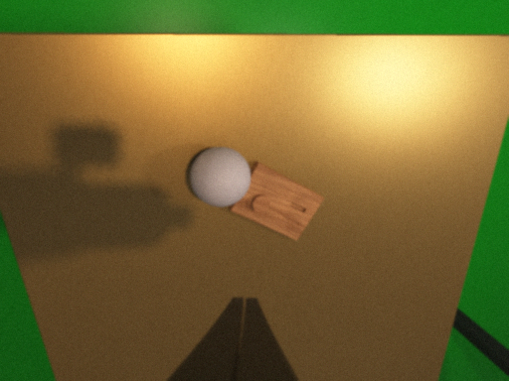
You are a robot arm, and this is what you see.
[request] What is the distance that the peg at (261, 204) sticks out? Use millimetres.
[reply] 8
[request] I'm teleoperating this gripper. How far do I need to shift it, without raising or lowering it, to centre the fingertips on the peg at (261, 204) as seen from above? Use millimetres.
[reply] 105
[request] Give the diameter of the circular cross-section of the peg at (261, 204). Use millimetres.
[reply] 22
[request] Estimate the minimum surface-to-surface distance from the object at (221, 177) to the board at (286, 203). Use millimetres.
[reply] 12
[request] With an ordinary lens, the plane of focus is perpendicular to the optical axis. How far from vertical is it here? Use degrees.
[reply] 64
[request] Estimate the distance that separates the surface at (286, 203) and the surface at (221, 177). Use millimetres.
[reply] 123
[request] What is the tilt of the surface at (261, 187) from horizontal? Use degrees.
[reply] 0
